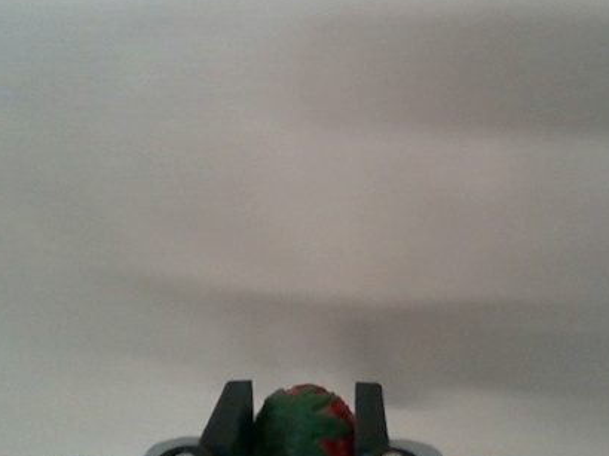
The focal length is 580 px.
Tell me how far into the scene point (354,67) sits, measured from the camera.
Close to 0.16 metres.
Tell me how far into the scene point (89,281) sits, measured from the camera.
Close to 0.21 metres.
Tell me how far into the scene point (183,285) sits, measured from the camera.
Close to 0.21 metres.
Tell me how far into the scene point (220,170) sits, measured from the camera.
Close to 0.18 metres.
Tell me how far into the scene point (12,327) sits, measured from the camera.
Close to 0.23 metres.
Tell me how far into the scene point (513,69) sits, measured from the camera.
Close to 0.15 metres.
